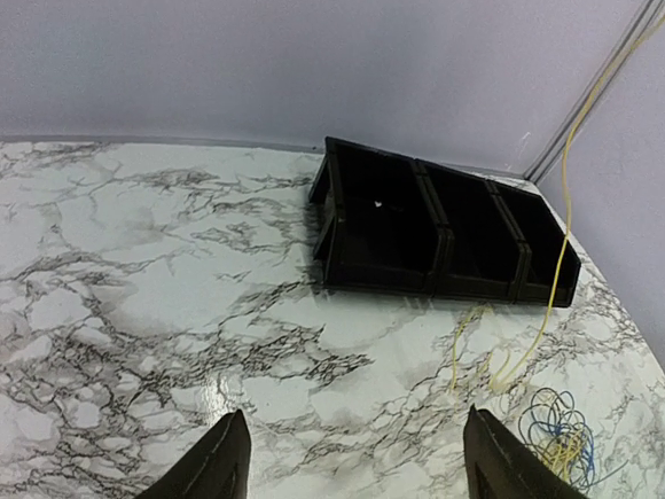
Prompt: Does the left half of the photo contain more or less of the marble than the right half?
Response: more

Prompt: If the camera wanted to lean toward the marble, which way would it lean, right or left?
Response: left

